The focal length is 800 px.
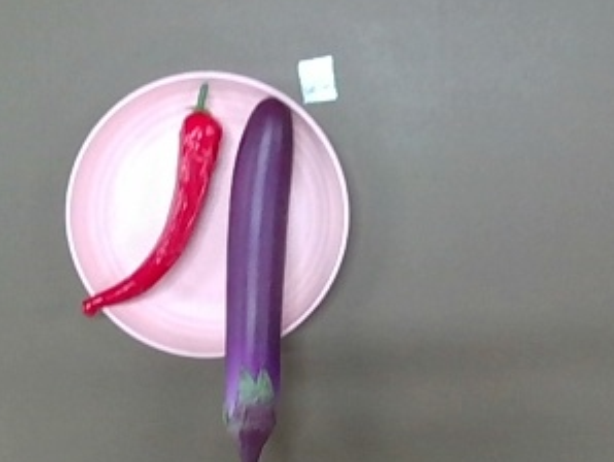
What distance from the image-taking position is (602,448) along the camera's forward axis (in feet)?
1.868

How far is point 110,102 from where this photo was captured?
588mm

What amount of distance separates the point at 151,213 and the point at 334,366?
0.566ft

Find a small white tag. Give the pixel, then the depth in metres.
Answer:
(316, 79), 0.573 metres

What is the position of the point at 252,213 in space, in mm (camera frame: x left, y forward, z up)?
(36, 536, 12)

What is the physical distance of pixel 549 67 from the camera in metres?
0.557

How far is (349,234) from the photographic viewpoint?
57.8cm

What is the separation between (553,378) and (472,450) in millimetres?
78

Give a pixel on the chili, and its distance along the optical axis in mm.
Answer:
[176, 209], 561 mm

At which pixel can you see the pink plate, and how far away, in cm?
(316,225), 56.9 cm

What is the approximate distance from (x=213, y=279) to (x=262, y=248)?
6.2cm

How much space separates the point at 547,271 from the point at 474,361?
8.3 centimetres

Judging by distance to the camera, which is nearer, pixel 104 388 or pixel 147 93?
pixel 147 93

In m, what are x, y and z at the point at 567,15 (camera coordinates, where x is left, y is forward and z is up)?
(-0.186, 0.553, 0.153)

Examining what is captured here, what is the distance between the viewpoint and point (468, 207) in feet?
1.865

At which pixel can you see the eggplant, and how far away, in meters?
(254,254), 0.537 meters

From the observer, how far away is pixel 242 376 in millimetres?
532

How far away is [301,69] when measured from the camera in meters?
0.574

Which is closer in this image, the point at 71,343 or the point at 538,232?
the point at 538,232

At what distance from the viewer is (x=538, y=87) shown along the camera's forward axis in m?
0.558
